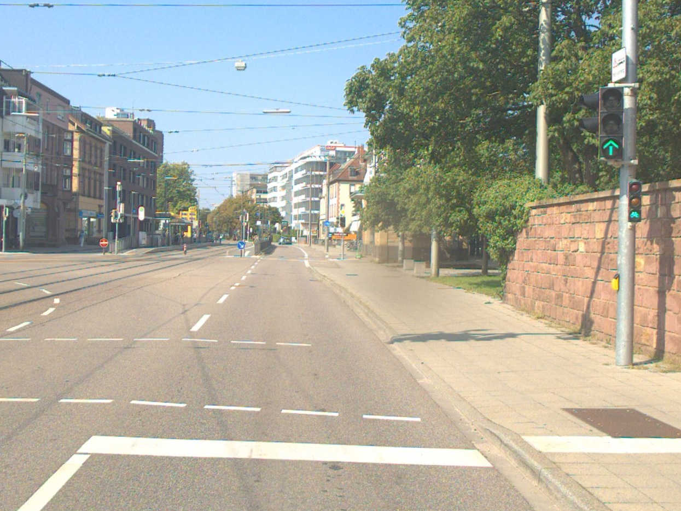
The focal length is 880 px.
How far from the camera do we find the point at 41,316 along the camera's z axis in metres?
16.5

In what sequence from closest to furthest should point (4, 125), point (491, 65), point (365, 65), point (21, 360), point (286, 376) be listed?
point (286, 376), point (21, 360), point (491, 65), point (365, 65), point (4, 125)

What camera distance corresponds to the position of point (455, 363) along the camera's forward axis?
36.6 feet

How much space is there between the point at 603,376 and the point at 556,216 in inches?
242

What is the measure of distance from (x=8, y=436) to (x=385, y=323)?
9.50 meters

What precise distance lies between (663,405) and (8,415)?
5.65m

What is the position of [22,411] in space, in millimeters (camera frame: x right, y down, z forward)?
(-2701, 1259, 7405)

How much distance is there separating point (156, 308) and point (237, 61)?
837 inches

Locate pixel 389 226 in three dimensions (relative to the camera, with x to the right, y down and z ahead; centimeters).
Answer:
(302, -172, 5499)

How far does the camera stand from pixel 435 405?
330 inches

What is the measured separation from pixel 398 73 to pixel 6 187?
57459 mm

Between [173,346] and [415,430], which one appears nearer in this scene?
[415,430]

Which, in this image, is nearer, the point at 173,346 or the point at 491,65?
the point at 173,346

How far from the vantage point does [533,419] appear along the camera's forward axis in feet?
24.8

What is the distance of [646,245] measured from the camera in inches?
466

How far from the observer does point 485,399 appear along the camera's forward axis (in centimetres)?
872

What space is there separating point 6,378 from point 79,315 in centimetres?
778

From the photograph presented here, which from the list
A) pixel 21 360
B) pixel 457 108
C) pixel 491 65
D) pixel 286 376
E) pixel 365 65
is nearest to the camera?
pixel 286 376

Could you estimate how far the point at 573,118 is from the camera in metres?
19.1

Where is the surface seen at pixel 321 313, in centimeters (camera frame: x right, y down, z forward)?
(-38, 113, 1799)

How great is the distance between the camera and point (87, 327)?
1436 centimetres

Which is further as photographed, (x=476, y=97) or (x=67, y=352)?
(x=476, y=97)

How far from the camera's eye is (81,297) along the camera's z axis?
70.1 feet
